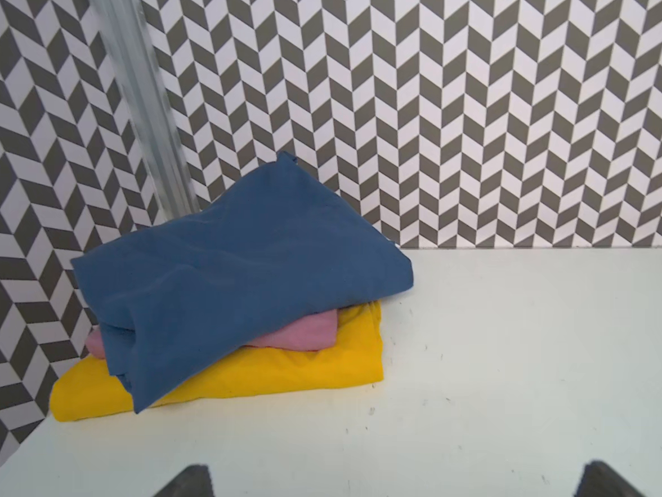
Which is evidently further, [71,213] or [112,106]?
[112,106]

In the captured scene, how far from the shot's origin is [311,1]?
0.404 metres

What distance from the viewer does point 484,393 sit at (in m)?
0.269

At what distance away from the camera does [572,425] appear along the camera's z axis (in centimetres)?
23.8

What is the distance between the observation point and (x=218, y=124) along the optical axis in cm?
48.1

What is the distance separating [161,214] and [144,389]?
286mm

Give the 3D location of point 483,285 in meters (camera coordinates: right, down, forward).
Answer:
(0.161, 0.036, 0.381)

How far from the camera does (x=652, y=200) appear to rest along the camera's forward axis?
1.381 ft

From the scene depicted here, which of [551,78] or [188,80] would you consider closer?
[551,78]

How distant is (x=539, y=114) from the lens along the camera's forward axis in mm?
409

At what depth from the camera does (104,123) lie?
1.383 ft

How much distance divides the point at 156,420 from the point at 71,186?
0.759 ft

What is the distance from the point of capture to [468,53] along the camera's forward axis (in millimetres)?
397

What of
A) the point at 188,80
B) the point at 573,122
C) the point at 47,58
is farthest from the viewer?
the point at 188,80

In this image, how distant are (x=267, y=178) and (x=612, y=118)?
0.389 m

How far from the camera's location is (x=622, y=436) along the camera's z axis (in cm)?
22.6

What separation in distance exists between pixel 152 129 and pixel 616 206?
561 mm

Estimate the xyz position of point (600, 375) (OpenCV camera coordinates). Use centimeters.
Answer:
(20.5, 9.0, 26.9)

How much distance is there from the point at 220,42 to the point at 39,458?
392 millimetres

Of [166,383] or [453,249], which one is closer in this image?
[166,383]

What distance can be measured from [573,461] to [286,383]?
0.192 metres

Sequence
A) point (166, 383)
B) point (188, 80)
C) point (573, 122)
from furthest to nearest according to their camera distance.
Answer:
point (188, 80) > point (573, 122) > point (166, 383)

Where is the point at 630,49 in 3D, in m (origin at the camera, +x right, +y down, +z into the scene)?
(0.313, -0.195, 0.366)
